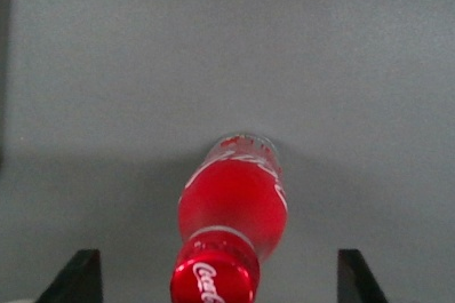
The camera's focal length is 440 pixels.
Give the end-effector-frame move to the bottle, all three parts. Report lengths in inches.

0.2 inches to the right, 0.5 inches up and 0.9 inches forward.

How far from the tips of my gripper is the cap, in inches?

0.9 inches.

